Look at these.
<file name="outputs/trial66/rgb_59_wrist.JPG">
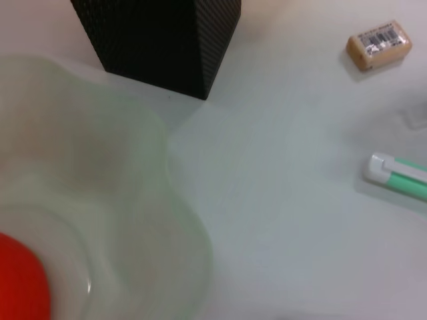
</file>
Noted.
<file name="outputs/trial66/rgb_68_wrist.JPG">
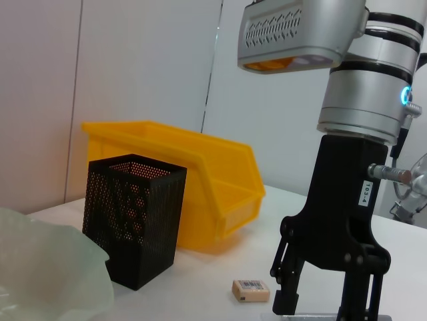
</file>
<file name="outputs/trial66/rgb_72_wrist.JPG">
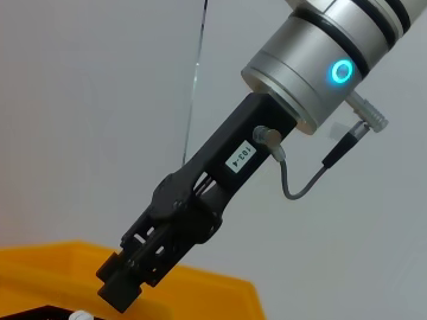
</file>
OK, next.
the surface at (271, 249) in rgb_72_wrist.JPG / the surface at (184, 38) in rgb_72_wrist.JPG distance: 11.3 inches.
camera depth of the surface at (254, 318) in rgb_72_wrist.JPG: 22.9 inches.
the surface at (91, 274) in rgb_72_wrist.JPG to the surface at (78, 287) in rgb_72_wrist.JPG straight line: 6.1 inches.
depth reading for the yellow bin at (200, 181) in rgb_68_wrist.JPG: 18.0 inches.
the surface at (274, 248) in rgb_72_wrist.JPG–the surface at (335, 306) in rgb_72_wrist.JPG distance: 4.0 inches.
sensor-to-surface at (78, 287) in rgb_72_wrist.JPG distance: 19.5 inches.
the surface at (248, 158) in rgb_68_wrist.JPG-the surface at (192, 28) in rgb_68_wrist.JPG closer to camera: The surface at (248, 158) in rgb_68_wrist.JPG.
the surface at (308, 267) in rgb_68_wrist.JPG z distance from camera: 20.0 inches.
